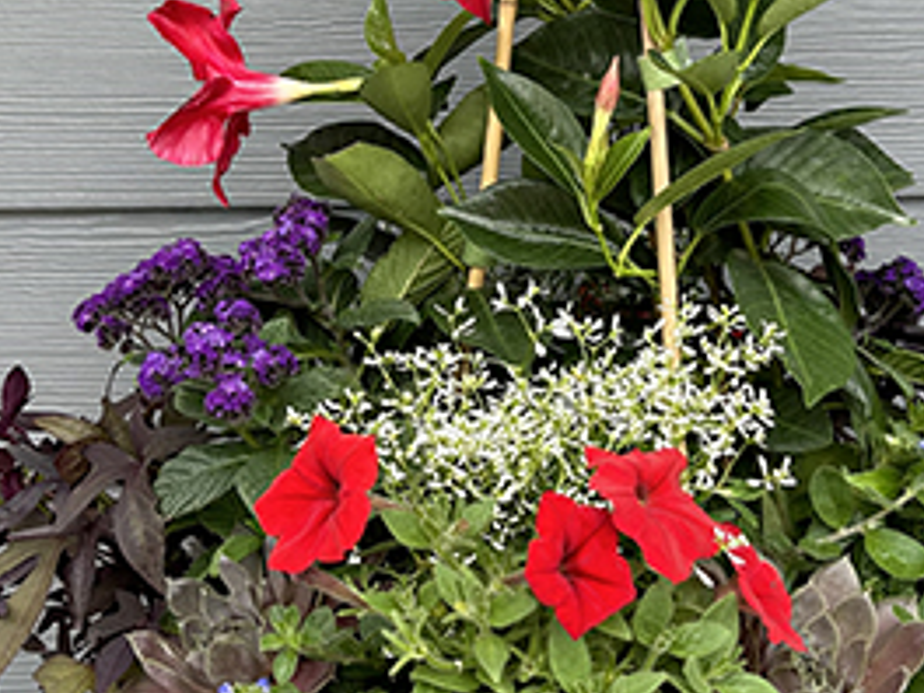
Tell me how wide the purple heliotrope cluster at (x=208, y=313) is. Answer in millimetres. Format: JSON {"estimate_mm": 111}
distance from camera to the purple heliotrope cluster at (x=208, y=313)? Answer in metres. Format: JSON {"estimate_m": 1.212}
